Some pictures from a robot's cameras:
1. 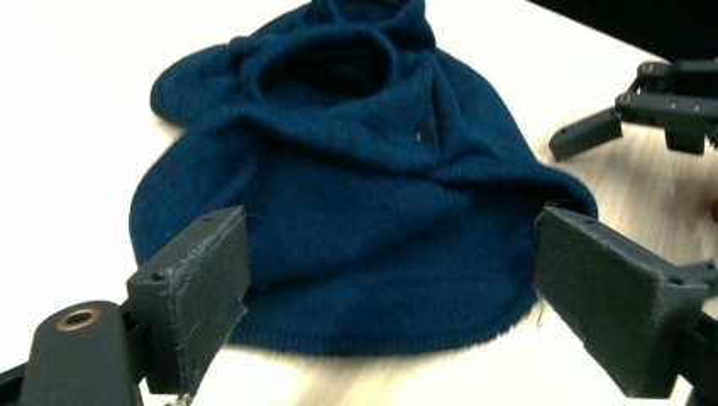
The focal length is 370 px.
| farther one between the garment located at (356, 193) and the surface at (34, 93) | The surface at (34, 93) |
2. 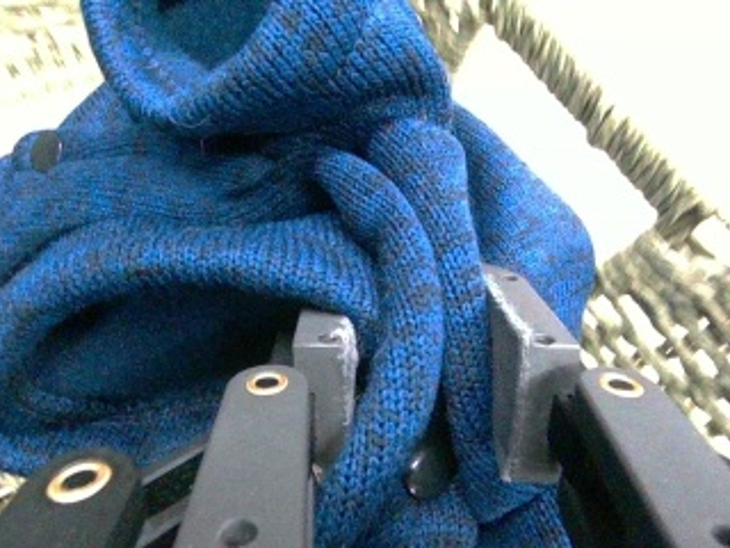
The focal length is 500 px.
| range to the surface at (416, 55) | 8.9 cm |
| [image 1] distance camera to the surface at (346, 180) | 16.9 cm |
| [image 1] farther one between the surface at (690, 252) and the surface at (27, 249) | The surface at (690, 252) |
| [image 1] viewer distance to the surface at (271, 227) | 16.5 cm |
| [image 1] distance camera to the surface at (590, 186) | 23.8 cm |
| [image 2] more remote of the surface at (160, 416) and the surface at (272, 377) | The surface at (160, 416) |
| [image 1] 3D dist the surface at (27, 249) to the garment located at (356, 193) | 15.6 cm |
